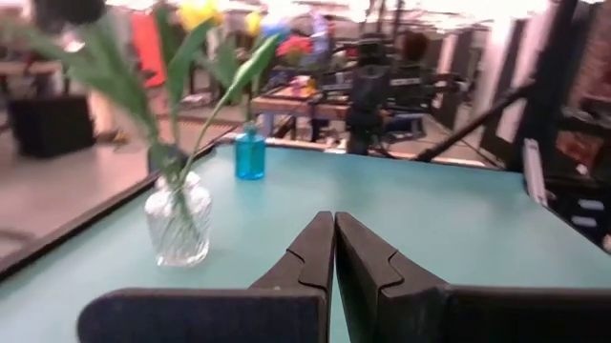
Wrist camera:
Q1. Is it the surface at (518,312) or the surface at (267,281) that's closer to the camera?
(A) the surface at (267,281)
(B) the surface at (518,312)
A1. (B)

Q2. Which is farther away in this picture, the surface at (162,49) or the surface at (552,216)?
(A) the surface at (552,216)
(B) the surface at (162,49)
A2. (A)

Q3. The surface at (443,162) from the surface at (162,49), distance?
(A) 18.9 in
(B) 28.0 in
(C) 12.7 in
(D) 8.6 in
A3. (B)

